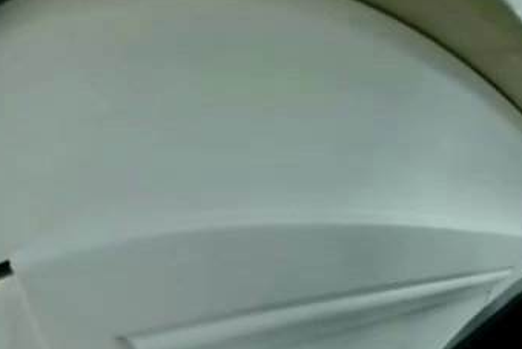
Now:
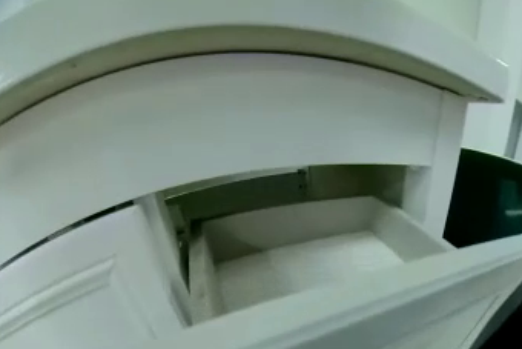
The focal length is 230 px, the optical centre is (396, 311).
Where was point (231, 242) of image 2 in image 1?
hidden
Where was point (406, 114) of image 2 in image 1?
[512, 156]
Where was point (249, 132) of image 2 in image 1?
[278, 126]
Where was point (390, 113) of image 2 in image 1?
[498, 150]
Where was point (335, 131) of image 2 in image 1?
[435, 162]
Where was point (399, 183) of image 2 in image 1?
hidden
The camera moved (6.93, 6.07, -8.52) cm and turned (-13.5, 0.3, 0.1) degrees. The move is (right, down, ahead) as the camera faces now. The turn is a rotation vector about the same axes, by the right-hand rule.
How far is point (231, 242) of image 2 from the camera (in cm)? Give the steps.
Same point in image 1: hidden, so can't triangulate
Depth ≈ 23.0 cm
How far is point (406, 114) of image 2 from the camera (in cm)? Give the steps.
Same point in image 1: (512, 156)
Lens distortion: too large to triangulate
Depth ≈ 19.0 cm
